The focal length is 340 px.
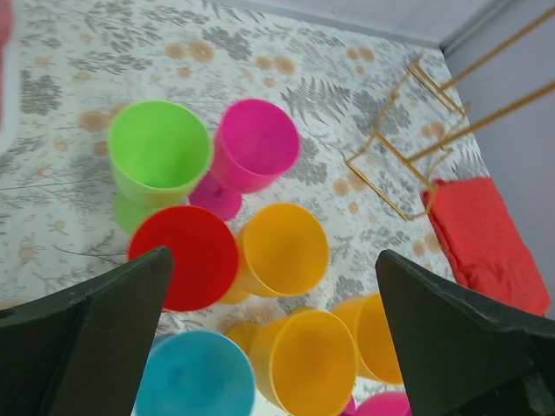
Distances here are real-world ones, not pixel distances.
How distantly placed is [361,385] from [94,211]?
16.20 inches

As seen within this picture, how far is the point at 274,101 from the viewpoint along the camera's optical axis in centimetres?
56.0

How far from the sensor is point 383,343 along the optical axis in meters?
0.356

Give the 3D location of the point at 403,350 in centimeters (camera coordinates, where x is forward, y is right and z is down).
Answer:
(11.8, 4.4, 5.0)

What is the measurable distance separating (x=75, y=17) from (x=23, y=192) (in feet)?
0.858

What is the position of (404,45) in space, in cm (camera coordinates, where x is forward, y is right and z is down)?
(77.9, 29.3, -37.3)

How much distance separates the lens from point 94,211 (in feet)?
1.292

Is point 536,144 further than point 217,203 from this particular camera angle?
Yes

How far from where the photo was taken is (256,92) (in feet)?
1.810

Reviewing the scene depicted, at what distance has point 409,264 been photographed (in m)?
0.120

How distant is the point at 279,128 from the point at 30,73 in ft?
1.058

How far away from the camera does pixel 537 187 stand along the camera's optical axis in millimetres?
721

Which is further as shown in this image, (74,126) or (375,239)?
(375,239)

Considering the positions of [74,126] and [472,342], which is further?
[74,126]

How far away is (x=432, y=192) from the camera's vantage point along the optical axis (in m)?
0.588

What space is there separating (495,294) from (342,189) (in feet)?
1.079

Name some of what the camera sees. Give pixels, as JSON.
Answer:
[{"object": "red glass", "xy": [185, 256]}]

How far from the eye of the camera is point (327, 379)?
11.83 inches
